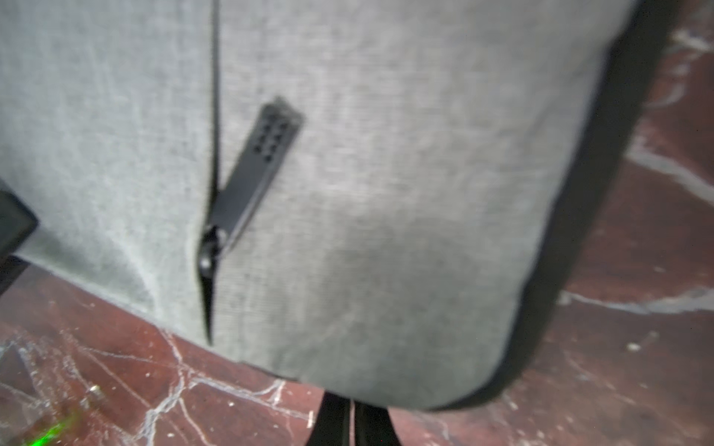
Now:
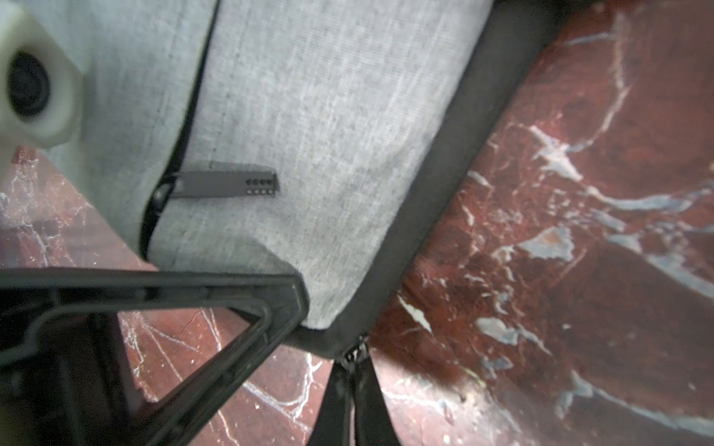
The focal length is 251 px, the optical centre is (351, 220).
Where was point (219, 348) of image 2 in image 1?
[175, 352]
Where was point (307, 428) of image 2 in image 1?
[289, 412]
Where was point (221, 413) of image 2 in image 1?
[193, 421]
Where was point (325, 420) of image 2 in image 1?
on the gripper
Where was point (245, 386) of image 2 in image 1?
[214, 385]
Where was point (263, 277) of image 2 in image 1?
moved
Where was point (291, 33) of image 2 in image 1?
out of view
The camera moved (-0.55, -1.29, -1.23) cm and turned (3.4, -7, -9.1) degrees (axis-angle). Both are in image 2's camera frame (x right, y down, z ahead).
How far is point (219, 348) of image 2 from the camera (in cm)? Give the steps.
Same point in image 1: (175, 352)
Lens distortion: small, but non-square pixels can throw off triangulation
Estimated depth ≈ 14.4 cm
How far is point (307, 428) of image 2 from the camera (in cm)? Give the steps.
Same point in image 1: (289, 412)
Lens distortion: small, but non-square pixels can throw off triangulation
Estimated depth ≈ 12.5 cm
